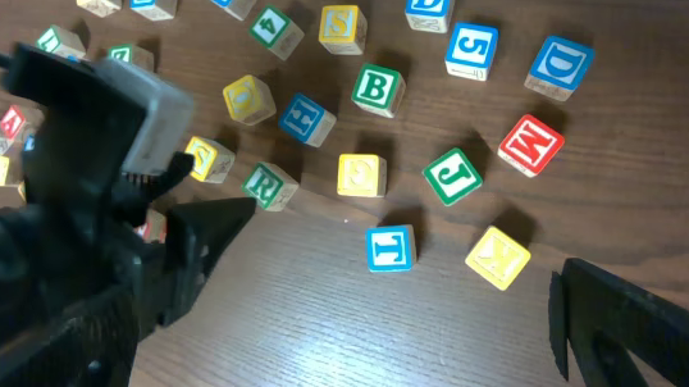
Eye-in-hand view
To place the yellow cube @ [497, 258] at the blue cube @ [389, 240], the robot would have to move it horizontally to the left in the image.
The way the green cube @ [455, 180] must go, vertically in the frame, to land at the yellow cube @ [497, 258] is down.
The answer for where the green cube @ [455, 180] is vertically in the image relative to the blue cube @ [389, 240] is up.
